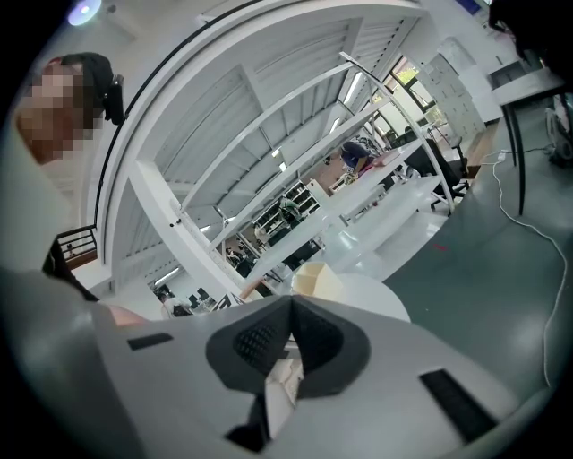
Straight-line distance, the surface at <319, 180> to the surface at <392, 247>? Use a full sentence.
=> The Euclidean distance from the surface at <319, 180> to the surface at <392, 247> measures 3.42 m.
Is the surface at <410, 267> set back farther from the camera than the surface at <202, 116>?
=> No.
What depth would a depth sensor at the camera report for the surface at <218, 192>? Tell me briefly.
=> The depth of the surface at <218, 192> is 1.28 m.
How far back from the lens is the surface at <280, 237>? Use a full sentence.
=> From the look of it, the surface at <280, 237> is 1.65 m from the camera.
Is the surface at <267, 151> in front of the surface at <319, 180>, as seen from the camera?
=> Yes.
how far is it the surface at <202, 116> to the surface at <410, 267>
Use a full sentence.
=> The distance of the surface at <202, 116> from the surface at <410, 267> is about 2.77 m.
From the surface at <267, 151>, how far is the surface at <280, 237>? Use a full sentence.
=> In the real scene, the surface at <267, 151> and the surface at <280, 237> are separated by 1.00 m, point to point.
